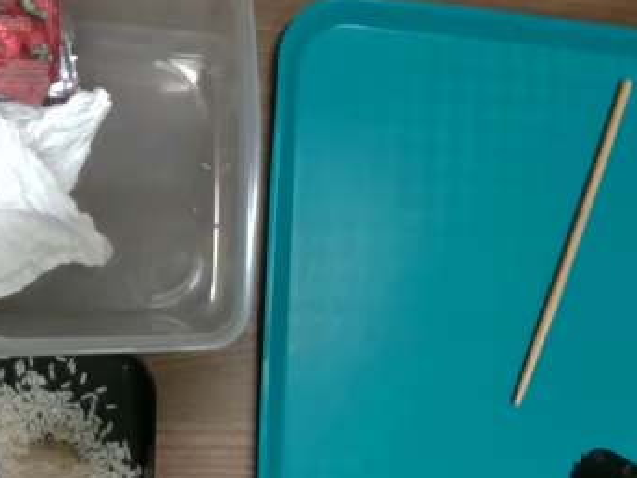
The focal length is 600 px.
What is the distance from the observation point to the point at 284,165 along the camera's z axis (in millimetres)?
386

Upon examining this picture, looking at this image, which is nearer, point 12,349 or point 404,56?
point 12,349

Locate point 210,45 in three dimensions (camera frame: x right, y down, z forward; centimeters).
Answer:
(-6.8, -11.9, 37.3)

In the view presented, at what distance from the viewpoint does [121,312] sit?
1.189 feet

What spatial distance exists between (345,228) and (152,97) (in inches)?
5.79

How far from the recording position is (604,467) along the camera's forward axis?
0.289 feet

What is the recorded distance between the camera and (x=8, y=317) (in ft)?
1.13

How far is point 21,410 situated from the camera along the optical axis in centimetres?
34.2

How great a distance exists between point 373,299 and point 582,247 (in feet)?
0.52

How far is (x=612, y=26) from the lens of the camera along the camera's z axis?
1.419 feet

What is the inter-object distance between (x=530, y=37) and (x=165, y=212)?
0.908 ft

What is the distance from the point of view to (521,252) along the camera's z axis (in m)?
0.42

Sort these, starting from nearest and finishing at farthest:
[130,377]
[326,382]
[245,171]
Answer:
[245,171]
[130,377]
[326,382]

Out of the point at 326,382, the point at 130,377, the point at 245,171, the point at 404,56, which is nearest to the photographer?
the point at 245,171

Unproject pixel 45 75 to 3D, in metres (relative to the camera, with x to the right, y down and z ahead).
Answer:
(-0.150, -0.090, 0.323)

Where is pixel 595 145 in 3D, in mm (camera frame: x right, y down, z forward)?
(196, -66, 439)

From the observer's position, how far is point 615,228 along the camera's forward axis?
0.44 m

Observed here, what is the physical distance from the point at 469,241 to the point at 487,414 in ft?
0.38

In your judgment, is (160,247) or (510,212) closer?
(160,247)

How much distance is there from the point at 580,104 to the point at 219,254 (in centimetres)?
27.6

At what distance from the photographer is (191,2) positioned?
1.048 ft

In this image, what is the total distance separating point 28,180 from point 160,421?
0.16 metres
